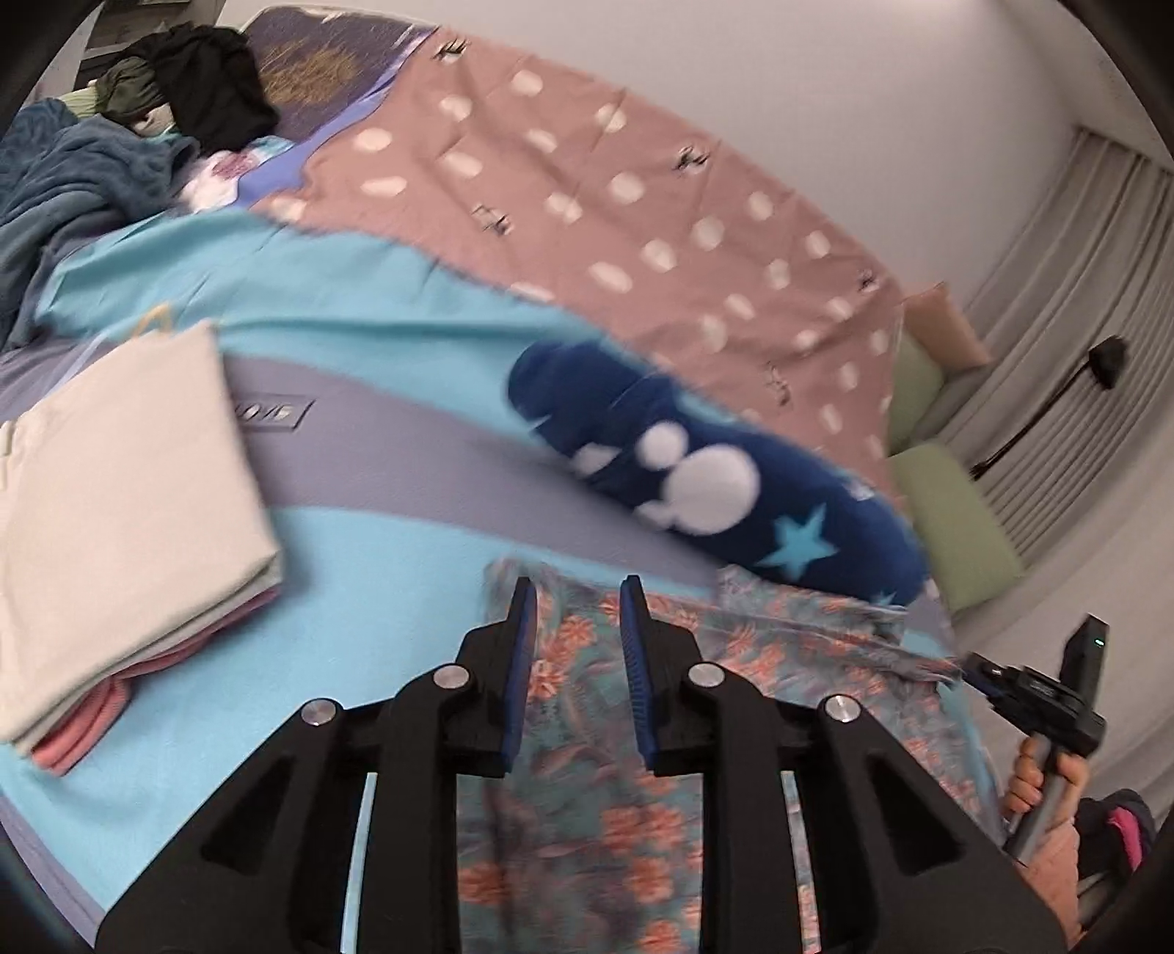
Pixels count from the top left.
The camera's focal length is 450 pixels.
With the bed cover at pixel <401, 475> as the goal, is the required motion of the dark blue garment at pixel <756, 501> to the left or to the right in the image?
=> left
Does moving the floral garment at pixel <580, 853> to where the bed cover at pixel <401, 475> is mean moving it farther from the camera or closer to the camera?
=> farther
Taking the floral garment at pixel <580, 853> as the fixed target, in which direction, right or left, must the bed cover at pixel <401, 475> travel within the frame?
=> right
